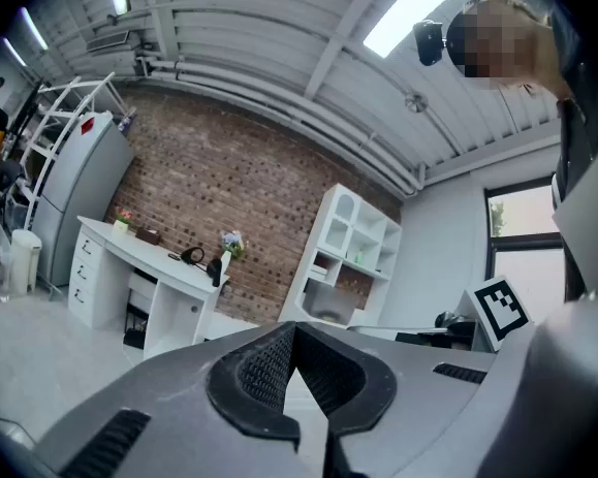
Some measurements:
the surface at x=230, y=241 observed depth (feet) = 3.9
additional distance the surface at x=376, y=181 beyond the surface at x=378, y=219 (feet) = 1.3
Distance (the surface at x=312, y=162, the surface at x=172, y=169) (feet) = 4.9
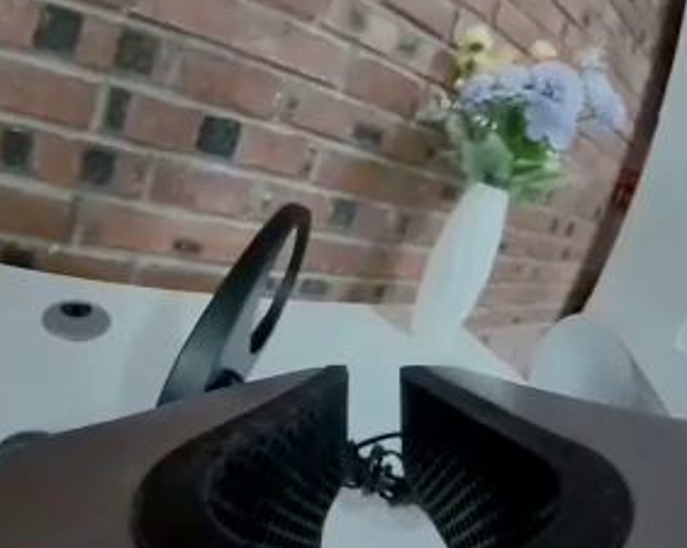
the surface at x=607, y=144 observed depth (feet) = 2.3
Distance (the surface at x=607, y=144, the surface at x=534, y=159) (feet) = 2.0
